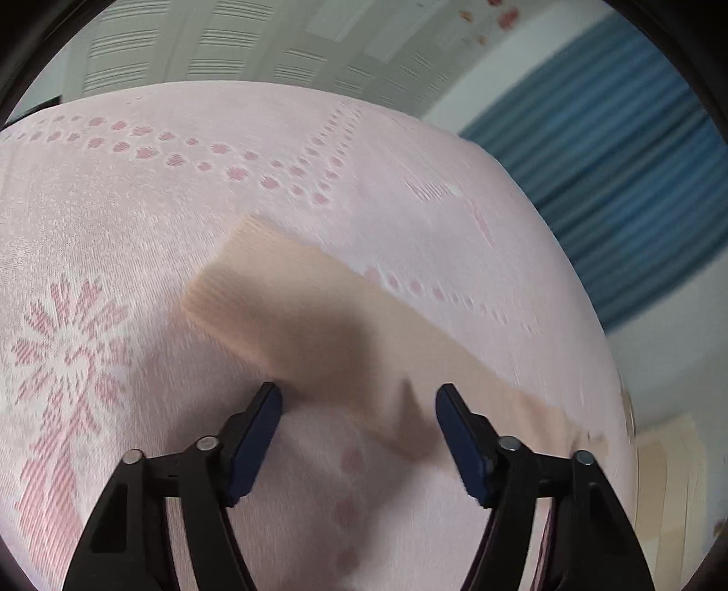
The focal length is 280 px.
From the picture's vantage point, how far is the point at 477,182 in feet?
1.760

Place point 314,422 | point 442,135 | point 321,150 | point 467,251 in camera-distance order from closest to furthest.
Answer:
point 314,422
point 321,150
point 467,251
point 442,135

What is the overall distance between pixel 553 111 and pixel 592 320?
150.9 cm

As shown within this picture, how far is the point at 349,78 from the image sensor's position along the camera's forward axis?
1.120 metres

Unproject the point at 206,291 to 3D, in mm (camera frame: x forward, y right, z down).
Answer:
(115, -70, -10)

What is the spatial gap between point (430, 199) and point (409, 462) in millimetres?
284

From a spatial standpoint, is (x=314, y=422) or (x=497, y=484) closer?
(x=497, y=484)

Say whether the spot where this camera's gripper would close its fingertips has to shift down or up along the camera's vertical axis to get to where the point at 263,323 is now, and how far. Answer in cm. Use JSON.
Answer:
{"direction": "up", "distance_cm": 3.0}

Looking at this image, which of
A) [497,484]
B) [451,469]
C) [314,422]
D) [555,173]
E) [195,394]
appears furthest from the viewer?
[555,173]

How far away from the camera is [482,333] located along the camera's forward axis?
0.772 feet

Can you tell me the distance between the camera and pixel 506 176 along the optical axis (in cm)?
100.4

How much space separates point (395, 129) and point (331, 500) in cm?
49.2

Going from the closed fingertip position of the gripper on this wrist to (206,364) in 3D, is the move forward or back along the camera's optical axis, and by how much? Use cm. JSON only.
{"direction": "back", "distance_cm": 2.9}

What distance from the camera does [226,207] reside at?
0.459 feet

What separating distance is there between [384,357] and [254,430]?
0.302ft

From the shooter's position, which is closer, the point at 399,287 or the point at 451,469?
the point at 451,469

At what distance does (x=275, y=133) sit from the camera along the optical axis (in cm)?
20.3

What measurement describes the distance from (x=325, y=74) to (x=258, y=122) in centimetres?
131.3

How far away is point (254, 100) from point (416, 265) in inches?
9.47

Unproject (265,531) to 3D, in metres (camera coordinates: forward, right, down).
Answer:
(0.083, -0.038, 0.087)

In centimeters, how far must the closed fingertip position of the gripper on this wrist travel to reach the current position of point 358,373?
1.4

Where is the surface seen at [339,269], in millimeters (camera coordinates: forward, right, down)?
(169, -13, -27)

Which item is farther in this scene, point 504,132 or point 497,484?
point 504,132

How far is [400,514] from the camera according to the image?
11.6 centimetres

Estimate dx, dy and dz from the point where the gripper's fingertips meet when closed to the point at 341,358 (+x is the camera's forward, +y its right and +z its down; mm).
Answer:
(12, -9, -12)

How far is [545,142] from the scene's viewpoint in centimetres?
136.4

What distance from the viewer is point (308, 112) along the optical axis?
261mm
